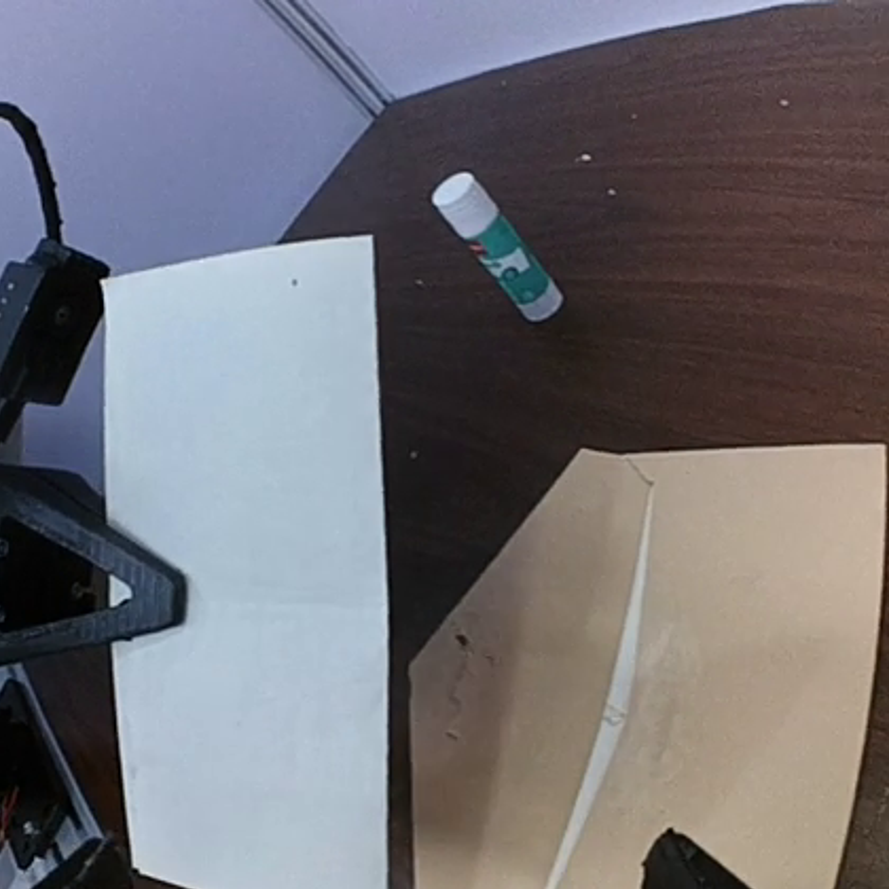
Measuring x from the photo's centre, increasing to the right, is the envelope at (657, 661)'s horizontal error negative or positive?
Positive
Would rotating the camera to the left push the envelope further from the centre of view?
Yes
